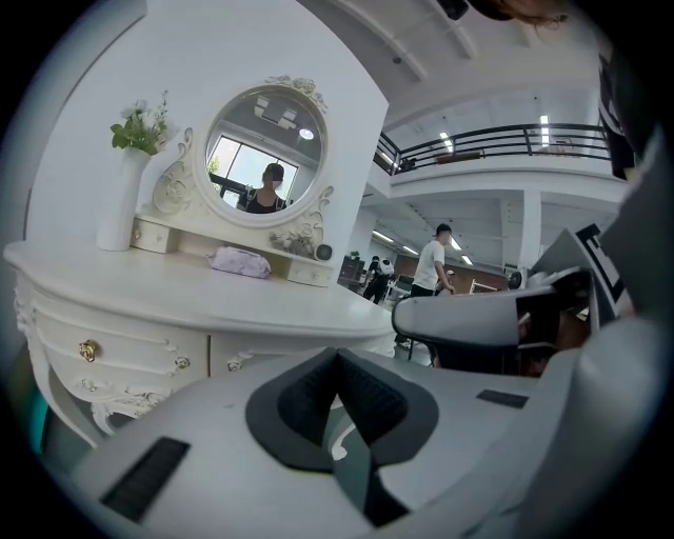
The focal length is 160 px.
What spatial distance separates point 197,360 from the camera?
0.576 feet

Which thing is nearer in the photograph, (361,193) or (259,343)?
(259,343)

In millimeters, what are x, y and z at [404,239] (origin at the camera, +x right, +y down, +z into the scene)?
(2249, -870, 4762)

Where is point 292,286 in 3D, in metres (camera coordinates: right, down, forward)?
(-0.126, 0.060, 0.464)

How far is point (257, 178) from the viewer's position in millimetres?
511

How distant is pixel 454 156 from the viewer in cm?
204.2

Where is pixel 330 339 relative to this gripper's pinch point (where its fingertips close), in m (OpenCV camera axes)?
(-0.015, 0.075, 0.154)

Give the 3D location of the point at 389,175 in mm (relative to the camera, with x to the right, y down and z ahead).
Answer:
(1097, -1832, 2821)

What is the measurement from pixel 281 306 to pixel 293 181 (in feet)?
1.67

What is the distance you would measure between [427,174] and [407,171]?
88.9 centimetres

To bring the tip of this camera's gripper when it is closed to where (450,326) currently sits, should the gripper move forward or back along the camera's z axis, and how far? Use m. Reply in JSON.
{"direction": "back", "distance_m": 0.037}

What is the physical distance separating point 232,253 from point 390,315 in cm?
49.0

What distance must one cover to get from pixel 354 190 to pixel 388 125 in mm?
4524

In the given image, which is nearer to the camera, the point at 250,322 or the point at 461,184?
the point at 250,322

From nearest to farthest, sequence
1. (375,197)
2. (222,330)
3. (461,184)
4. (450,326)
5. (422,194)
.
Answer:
(450,326)
(222,330)
(461,184)
(422,194)
(375,197)

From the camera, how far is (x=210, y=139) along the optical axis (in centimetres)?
37.1

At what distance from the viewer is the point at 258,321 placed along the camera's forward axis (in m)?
0.21

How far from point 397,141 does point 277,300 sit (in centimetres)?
533.1

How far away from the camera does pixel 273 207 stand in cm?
55.5

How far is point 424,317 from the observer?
8.4 cm

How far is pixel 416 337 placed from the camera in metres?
0.09

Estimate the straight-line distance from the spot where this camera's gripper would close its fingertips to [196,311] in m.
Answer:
0.20

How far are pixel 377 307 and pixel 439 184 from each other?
2.54 metres

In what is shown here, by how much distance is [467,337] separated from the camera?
2.61 inches

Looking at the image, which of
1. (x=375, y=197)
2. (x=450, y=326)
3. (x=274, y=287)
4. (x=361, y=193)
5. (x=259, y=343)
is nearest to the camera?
(x=450, y=326)

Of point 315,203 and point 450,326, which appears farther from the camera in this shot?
point 315,203

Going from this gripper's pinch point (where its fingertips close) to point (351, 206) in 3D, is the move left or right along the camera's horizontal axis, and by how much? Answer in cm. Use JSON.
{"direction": "right", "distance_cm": 7.5}
